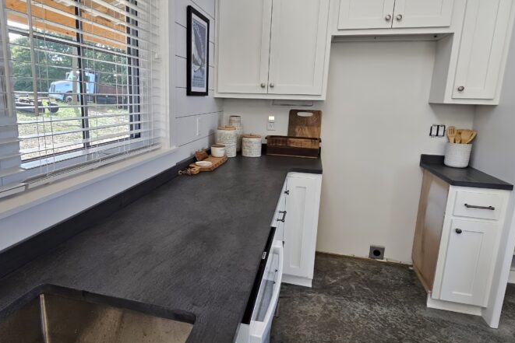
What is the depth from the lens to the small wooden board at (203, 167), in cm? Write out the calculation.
Edges: (180, 174), (227, 158)
Actual size parallel to the image plane ≈ 31.2 cm
Size in pixels = √((227 - 180)² + (174 - 158)²) = 50 px
Focal length ≈ 320 px
Distance from the camera = focal length · actual size / size in pixels = 320 · 31.2 / 50 = 199.7 cm
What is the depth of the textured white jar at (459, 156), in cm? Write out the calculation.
Edges: (444, 155), (470, 155)
Actual size parallel to the image plane ≈ 19.3 cm
Size in pixels = 470 - 444 = 26 px
Distance from the camera = focal length · actual size / size in pixels = 320 · 19.3 / 26 = 237.5 cm
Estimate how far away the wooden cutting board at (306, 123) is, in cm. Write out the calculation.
Edges: (288, 123), (321, 123)
Actual size parallel to the image plane ≈ 27.8 cm
Size in pixels = 321 - 288 = 33 px
Distance from the camera = focal length · actual size / size in pixels = 320 · 27.8 / 33 = 269.6 cm
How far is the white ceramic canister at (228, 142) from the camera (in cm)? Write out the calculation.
Edges: (228, 126), (228, 158)
Actual size parallel to the image plane ≈ 24.4 cm
Size in pixels = 158 - 126 = 32 px
Distance from the camera = focal length · actual size / size in pixels = 320 · 24.4 / 32 = 244.0 cm
